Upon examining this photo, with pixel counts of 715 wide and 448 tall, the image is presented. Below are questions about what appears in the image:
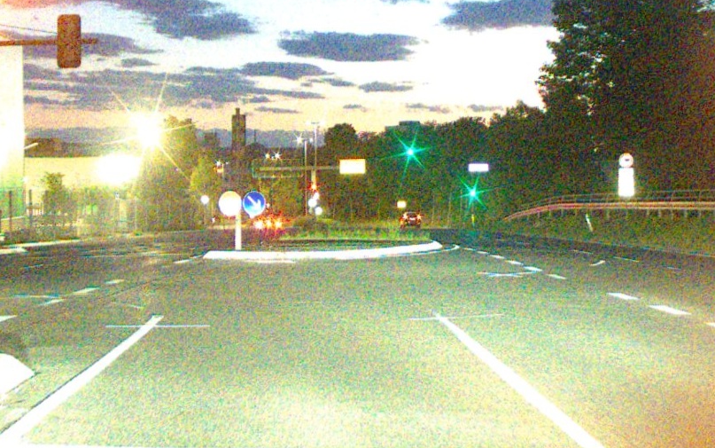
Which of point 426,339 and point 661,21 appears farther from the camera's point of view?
point 661,21

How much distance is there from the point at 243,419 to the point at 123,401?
1158 mm

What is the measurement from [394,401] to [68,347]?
478cm

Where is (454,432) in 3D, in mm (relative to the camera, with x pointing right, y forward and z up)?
(627, 9346, -1294)

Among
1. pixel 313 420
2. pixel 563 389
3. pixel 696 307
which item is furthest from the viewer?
pixel 696 307

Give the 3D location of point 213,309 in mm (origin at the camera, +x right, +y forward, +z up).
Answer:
(-1991, 19800, -1124)

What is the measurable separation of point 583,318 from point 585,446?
1012 cm

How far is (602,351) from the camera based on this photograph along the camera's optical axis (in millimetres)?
14700

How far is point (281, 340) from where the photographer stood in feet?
50.9

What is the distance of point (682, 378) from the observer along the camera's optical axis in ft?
41.2

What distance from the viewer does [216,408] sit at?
10182 mm

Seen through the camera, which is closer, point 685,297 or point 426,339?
point 426,339

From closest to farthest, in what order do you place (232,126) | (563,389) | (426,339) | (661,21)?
(563,389)
(426,339)
(232,126)
(661,21)

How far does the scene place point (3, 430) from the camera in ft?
29.8

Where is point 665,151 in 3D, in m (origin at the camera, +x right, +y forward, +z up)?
(15.84, 73.65, 3.58)

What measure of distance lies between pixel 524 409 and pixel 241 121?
28.1 meters

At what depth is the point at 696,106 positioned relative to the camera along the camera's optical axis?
65057 millimetres

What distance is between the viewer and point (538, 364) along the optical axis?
13509mm

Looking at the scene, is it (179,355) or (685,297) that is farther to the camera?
(685,297)

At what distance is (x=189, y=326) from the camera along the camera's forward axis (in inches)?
672

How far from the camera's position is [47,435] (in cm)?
898

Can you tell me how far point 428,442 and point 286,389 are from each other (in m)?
2.73

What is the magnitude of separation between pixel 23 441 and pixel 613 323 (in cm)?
1077
